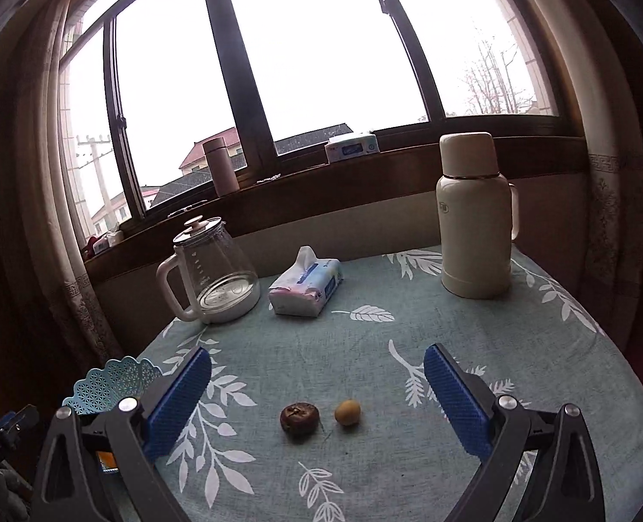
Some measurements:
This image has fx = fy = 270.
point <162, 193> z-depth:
83.4 cm
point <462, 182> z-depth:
31.9 cm
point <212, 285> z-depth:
50.7 cm
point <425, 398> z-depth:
23.6 cm
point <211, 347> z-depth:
41.7 cm
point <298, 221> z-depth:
66.5 cm
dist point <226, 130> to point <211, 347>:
66.9 cm
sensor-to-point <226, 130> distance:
74.3 cm
